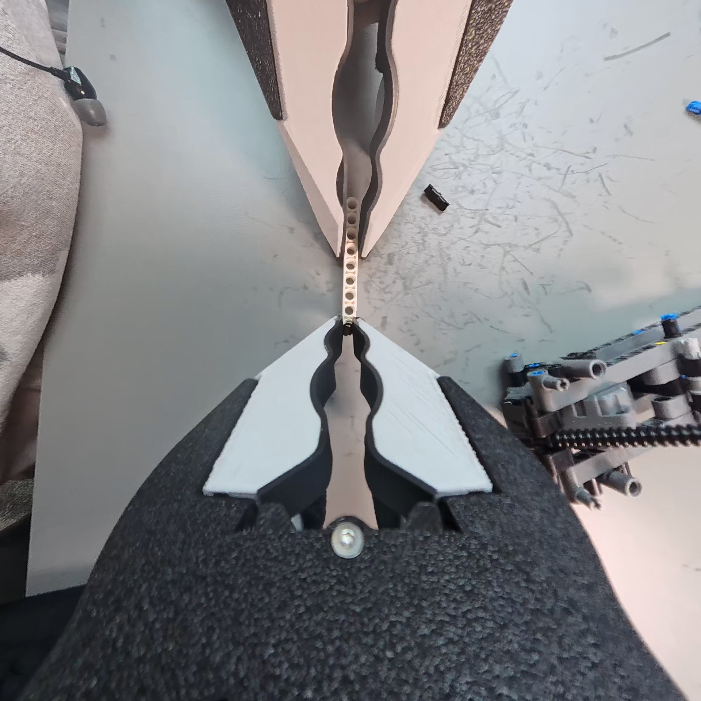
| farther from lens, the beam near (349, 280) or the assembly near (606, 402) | the beam |
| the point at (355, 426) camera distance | 16.7 centimetres |
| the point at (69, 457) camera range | 15.6 centimetres |
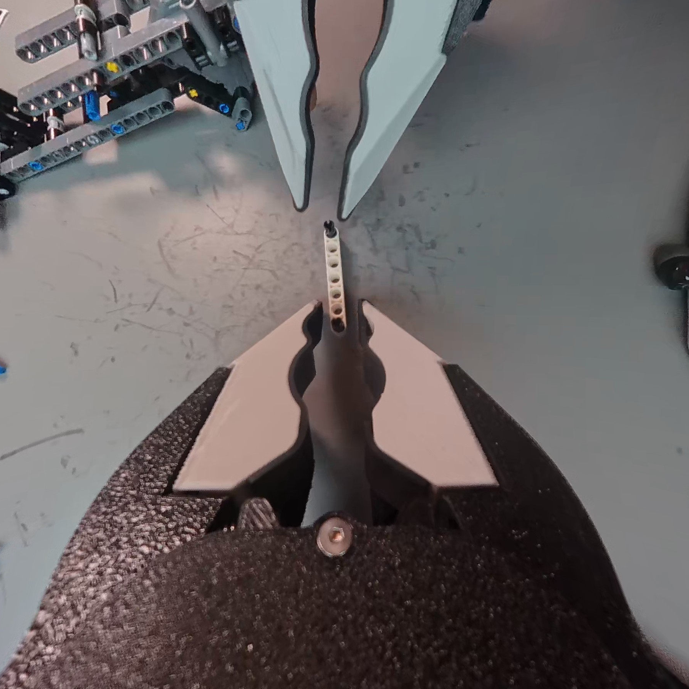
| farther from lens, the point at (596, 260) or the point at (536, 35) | the point at (536, 35) |
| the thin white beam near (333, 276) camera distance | 15.5 centimetres |
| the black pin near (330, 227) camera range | 15.6 centimetres |
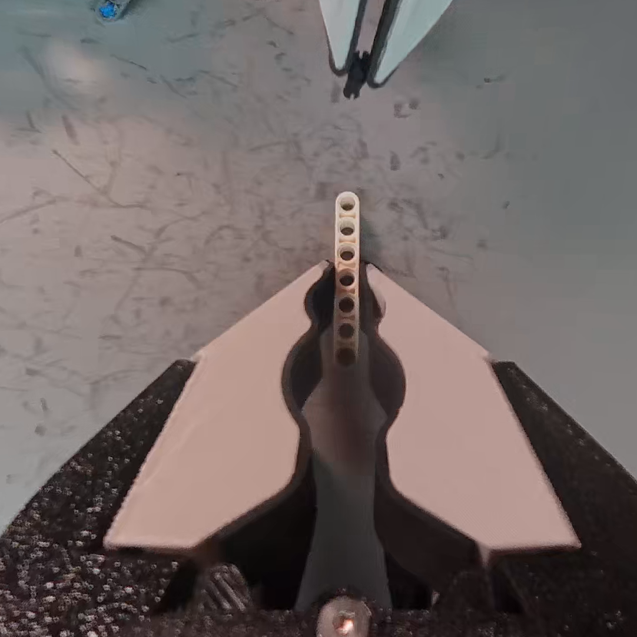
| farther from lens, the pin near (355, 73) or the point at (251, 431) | the pin near (355, 73) |
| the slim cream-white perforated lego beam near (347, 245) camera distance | 14.7 centimetres |
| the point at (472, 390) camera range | 8.8 centimetres |
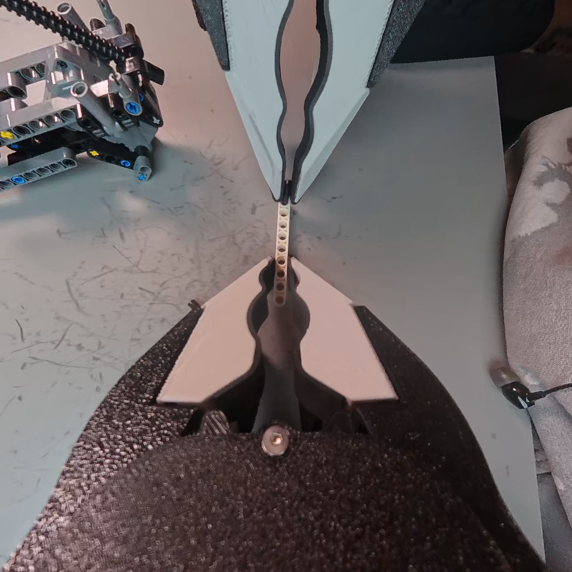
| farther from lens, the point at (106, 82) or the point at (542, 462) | the point at (542, 462) |
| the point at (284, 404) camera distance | 13.8 centimetres |
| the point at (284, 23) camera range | 9.1 centimetres |
